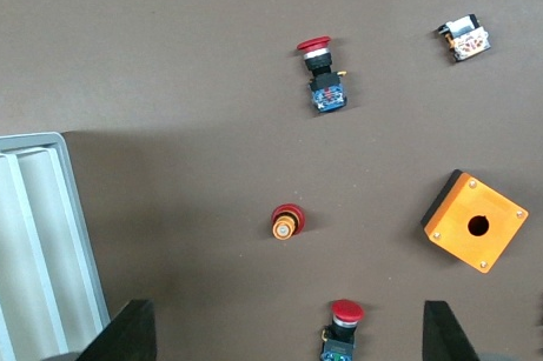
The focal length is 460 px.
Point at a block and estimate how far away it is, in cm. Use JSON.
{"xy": [471, 220], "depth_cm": 47.3}
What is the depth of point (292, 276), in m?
0.543
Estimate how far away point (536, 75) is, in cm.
50.1
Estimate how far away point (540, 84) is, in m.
0.501
